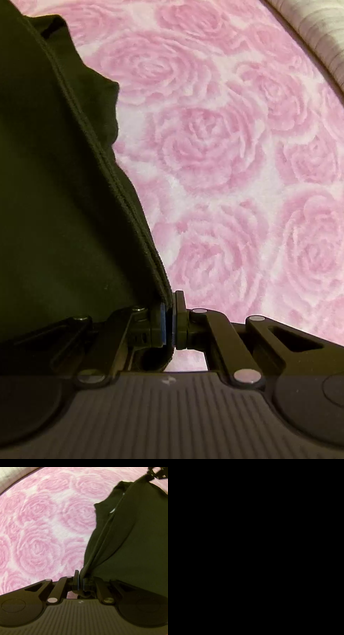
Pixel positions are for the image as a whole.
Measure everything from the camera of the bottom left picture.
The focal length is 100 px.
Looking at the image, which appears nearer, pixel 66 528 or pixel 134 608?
pixel 134 608

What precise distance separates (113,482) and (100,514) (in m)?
0.186

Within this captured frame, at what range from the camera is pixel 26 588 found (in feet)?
0.226

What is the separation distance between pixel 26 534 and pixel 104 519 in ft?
0.682

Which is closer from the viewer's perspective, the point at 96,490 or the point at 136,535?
the point at 136,535

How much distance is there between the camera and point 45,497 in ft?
0.846

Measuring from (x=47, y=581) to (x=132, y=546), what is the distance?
162 mm

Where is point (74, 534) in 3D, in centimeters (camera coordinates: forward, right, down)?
(23.1, -2.2, -4.1)

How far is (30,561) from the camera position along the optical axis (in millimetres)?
210

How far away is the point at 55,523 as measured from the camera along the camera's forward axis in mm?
236

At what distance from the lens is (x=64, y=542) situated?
0.737 feet

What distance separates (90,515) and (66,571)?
0.158 meters

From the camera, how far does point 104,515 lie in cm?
22.1

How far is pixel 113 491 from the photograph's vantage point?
25.3 cm

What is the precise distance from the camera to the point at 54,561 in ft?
0.698

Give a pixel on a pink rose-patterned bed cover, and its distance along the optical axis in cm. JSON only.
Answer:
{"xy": [33, 539], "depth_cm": 22.5}

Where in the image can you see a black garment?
(141, 547)

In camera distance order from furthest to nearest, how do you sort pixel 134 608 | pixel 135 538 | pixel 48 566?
1. pixel 48 566
2. pixel 135 538
3. pixel 134 608

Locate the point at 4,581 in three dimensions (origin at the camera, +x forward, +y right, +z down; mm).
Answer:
(192, -227, 88)
